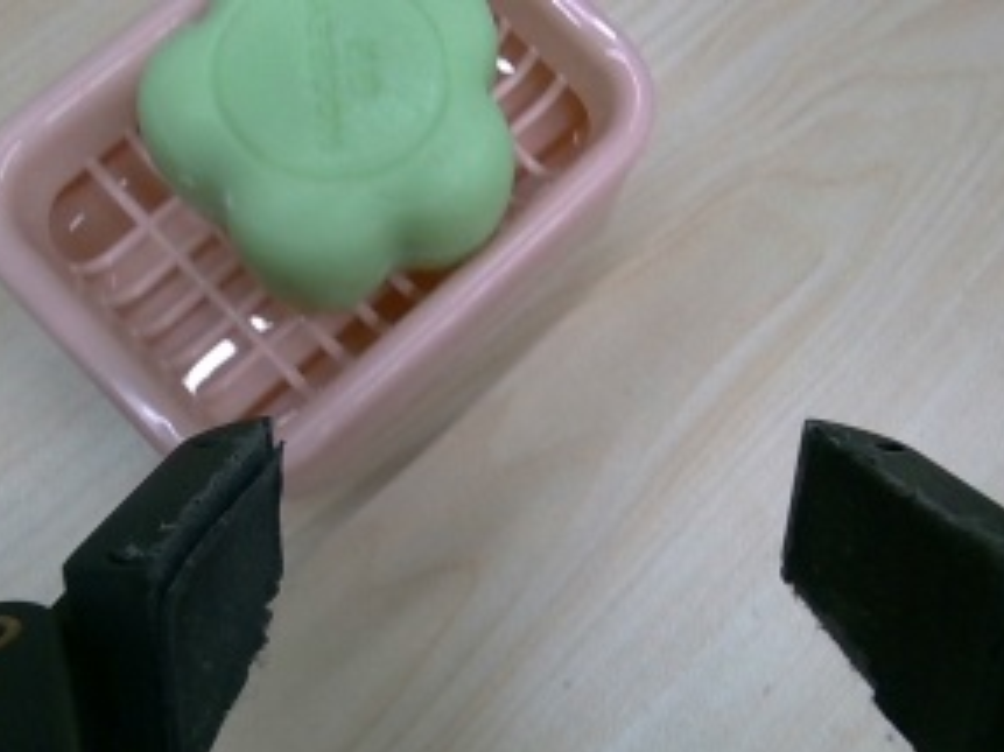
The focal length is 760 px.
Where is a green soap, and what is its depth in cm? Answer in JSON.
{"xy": [323, 120], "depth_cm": 12.4}
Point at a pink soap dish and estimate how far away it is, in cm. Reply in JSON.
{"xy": [117, 264], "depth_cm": 15.3}
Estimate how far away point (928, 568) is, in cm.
7.4
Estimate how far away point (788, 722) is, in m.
0.168
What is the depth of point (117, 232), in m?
0.154
